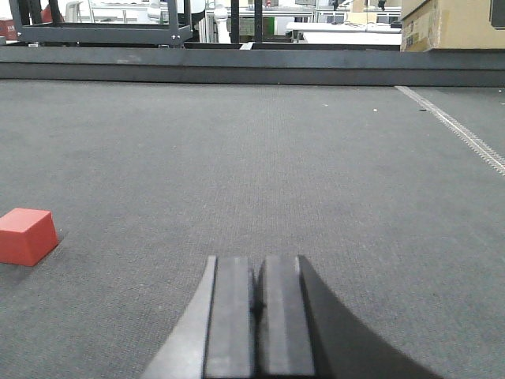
I need to line up with the matte red magnetic block at (28, 237). How far sideways? Reply in plain English.
Answer: Estimate: 18.3 centimeters to the left.
Would the gripper still be short of the matte red magnetic block at (28, 237) after advancing 8 centimeters in the direction it points?
Answer: Yes.
